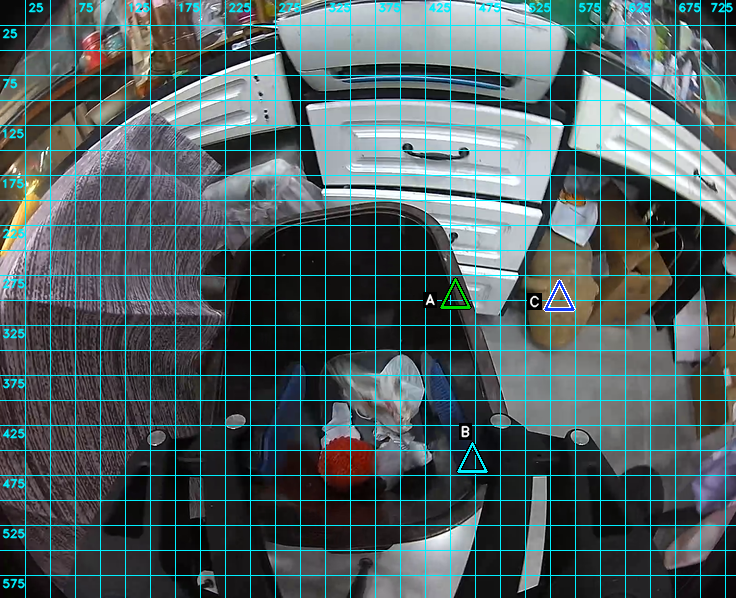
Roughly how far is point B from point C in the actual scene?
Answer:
Best guess: 692 mm.
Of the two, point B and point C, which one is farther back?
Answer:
My answer is point C.
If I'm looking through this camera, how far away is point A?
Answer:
219 mm from the camera.
